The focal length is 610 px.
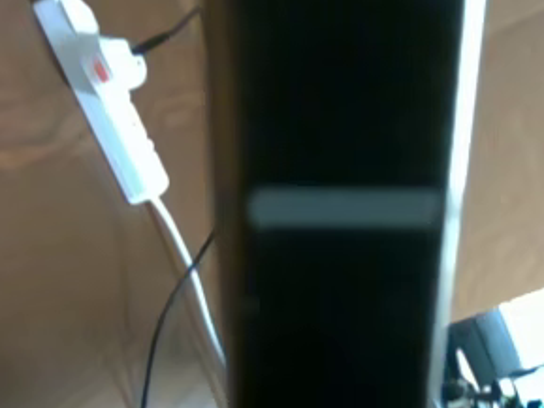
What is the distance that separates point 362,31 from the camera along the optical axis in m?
0.045

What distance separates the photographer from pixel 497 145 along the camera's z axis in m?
0.910

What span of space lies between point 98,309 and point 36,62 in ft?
0.733

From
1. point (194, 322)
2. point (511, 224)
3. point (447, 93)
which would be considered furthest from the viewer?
point (511, 224)

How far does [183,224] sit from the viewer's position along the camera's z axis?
69.5 centimetres

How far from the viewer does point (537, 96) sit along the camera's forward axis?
2.883 feet

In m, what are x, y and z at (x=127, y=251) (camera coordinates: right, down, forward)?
(-0.129, 0.042, 0.567)

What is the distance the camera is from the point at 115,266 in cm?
54.1

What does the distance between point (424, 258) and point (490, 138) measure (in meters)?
0.924

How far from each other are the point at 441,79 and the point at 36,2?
23.55 inches

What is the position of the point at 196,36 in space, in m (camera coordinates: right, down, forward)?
(-0.122, -0.277, 1.013)

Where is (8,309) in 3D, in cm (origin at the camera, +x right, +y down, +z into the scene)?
(-16.7, 6.7, 40.9)

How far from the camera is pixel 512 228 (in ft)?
3.049

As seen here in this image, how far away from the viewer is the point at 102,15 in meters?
0.706

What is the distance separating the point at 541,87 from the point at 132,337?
27.01 inches

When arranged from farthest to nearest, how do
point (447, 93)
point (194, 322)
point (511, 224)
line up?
point (511, 224) > point (194, 322) > point (447, 93)

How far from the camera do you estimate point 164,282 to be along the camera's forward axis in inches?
23.88

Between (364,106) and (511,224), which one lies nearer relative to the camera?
(364,106)

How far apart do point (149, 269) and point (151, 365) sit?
9.5 centimetres

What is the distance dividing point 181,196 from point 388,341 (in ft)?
2.206

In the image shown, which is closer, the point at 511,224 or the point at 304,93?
the point at 304,93

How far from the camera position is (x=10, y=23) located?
0.534m
